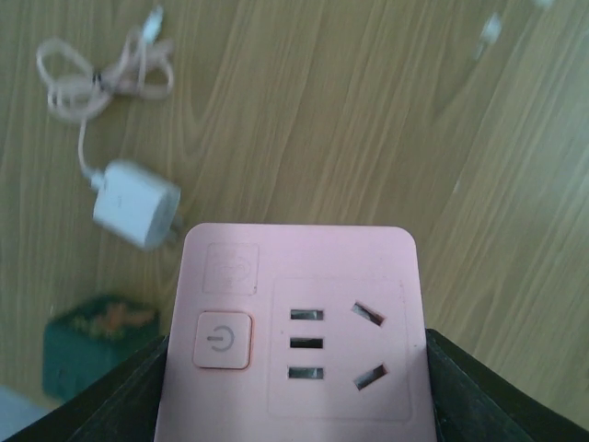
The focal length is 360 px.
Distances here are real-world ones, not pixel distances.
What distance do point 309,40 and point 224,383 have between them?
19.5cm

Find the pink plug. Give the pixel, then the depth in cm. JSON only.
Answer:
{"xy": [294, 313], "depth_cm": 8.3}

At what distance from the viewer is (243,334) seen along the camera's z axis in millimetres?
80

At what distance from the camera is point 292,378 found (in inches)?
3.04

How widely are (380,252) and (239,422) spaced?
49mm

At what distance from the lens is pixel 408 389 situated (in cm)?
6.6

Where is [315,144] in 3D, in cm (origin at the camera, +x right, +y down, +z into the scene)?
(1.3, -4.9, 22.1)

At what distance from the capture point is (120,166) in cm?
23.4

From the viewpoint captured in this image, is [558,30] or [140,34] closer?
[558,30]

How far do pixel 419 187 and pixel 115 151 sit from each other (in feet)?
0.684

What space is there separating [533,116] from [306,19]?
0.136 metres

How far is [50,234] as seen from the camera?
0.287 m

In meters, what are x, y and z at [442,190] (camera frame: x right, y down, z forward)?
(0.086, -0.020, 0.208)

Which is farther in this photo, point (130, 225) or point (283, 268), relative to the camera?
point (130, 225)

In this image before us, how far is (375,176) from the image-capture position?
21.6cm

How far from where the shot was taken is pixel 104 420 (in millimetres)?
61

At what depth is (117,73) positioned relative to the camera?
0.222 m

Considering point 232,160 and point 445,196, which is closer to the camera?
point 445,196
